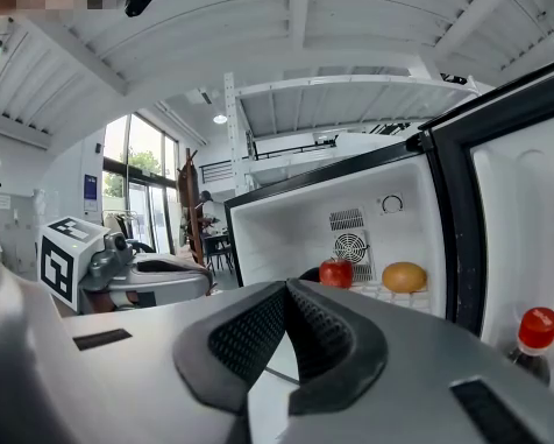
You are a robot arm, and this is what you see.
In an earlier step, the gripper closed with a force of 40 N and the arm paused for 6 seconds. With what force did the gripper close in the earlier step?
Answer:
The gripper closed with a force of 40 N.
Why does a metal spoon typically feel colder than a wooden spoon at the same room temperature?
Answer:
Metal conducts heat away from the hand more quickly than wood does.
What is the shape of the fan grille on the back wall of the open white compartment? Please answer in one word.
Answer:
Round
Depth to the spot at pixel 146,231, please.
Answer:
about 414.7cm
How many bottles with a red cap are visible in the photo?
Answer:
One bottle
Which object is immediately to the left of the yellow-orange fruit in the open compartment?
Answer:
A red fruit
For the log: distance between the spot at pixel 158,245 and the spot at 334,273?
Answer:
about 546.0cm
